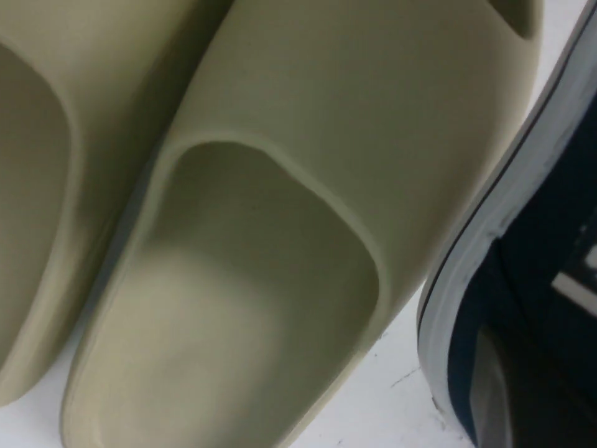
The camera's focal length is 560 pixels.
Would you say the spot at pixel column 439, row 183 is behind the spot at pixel column 30, row 173, depth-wise, from the camera's view? Return a boolean.

False

Could you estimate how far the spot at pixel column 124, row 310 is from the camera? Tell me briefly.

Somewhere near 0.200 m.

Depth estimate for the spot at pixel column 40, row 301, please. Tell me briefly.

Somewhere near 0.185 m.

Tell me the distance from the viewpoint to the spot at pixel column 38, row 302. Tell me briefly.

It's about 0.185 m away.

From where this photo was taken, how far away is the spot at pixel column 512, row 59? Tell me briefly.

Approximately 0.186 m.

distance from camera to the spot at pixel column 115, row 336? Tell me briefly.

0.203 m from the camera.

